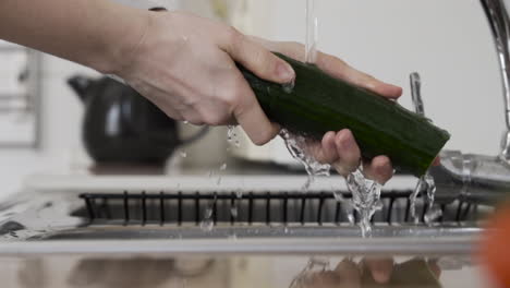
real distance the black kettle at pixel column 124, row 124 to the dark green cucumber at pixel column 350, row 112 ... 75.1 cm
